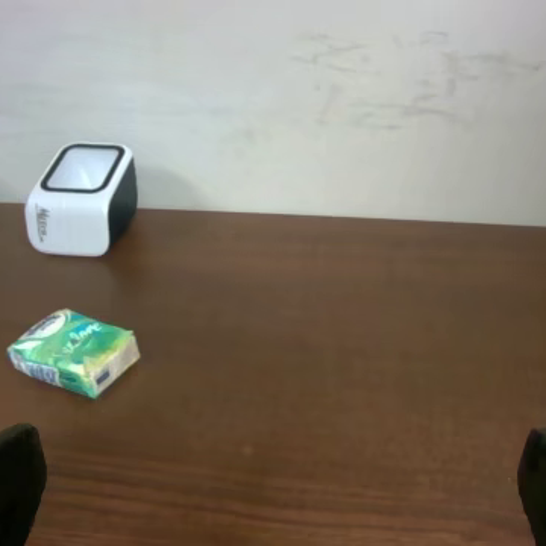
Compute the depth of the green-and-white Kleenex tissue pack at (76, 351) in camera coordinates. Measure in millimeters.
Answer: around 346mm
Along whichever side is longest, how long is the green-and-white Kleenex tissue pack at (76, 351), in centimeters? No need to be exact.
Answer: around 8cm
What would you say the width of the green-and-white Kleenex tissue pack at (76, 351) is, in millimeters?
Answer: around 55mm
